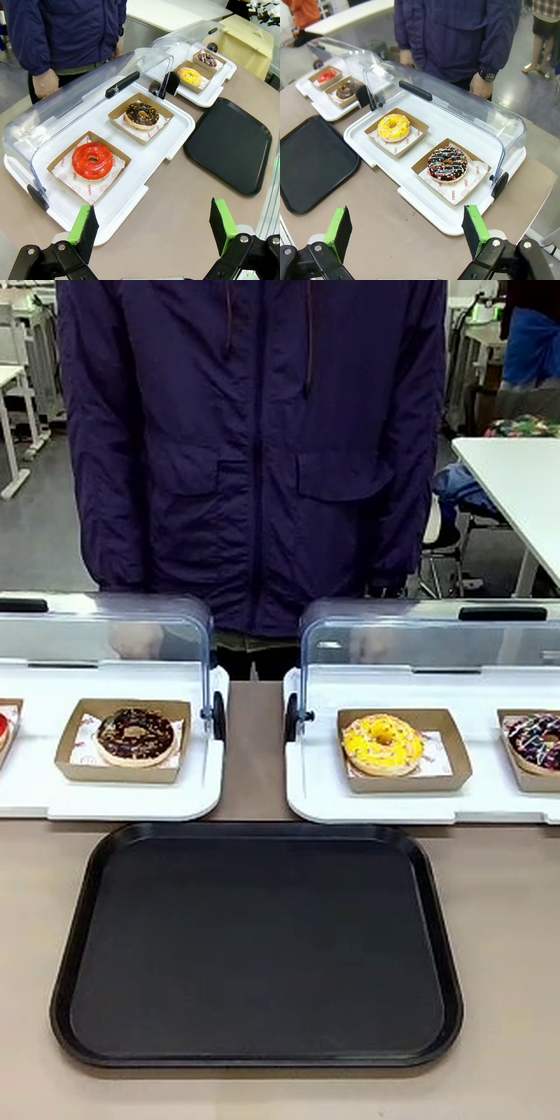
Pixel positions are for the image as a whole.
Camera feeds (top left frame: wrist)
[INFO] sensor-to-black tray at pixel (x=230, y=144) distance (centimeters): 62.4
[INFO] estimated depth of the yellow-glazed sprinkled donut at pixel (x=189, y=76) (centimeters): 73.9
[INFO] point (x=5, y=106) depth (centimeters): 171.5
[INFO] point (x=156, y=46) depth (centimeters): 64.7
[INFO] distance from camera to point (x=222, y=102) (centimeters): 74.5
